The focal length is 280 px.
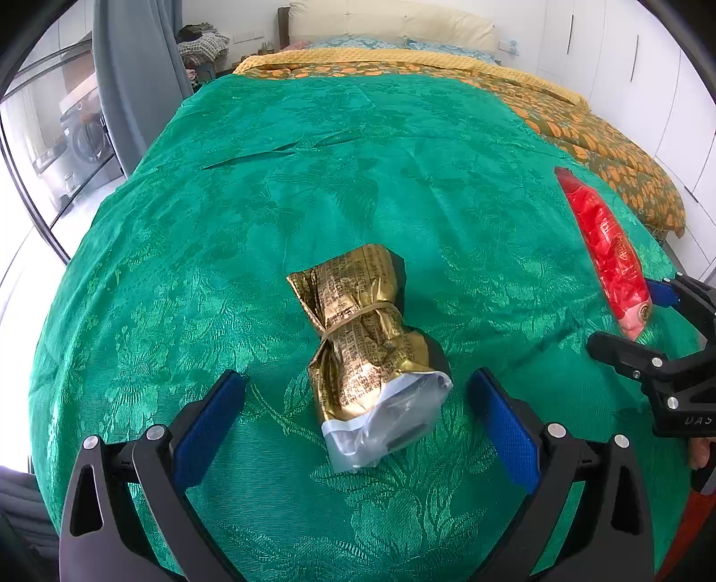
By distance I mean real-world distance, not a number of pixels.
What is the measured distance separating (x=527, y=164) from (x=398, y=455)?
0.318 m

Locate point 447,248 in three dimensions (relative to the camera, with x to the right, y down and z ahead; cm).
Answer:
(5.3, -3.0, 15.3)

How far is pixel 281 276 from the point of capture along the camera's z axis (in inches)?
5.56

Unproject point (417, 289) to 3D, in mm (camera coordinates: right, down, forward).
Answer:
(30, -5, 135)

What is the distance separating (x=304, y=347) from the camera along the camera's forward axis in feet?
0.385

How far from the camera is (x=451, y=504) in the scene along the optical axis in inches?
3.04

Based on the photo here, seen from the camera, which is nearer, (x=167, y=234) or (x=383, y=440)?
(x=383, y=440)

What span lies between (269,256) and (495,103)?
550mm

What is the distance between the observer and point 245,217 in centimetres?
17.2

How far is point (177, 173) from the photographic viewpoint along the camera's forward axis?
22.2 cm

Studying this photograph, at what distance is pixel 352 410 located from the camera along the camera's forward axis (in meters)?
0.079

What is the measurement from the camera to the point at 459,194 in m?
0.190

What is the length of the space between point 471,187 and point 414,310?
0.451 ft

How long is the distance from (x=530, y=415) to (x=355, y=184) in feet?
0.601

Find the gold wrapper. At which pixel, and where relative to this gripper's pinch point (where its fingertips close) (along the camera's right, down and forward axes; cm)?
(363, 323), offset (0.2, -2.7, -3.4)

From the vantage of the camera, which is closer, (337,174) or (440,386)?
(440,386)

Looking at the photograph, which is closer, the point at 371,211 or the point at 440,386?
the point at 440,386

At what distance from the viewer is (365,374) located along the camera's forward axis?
83mm
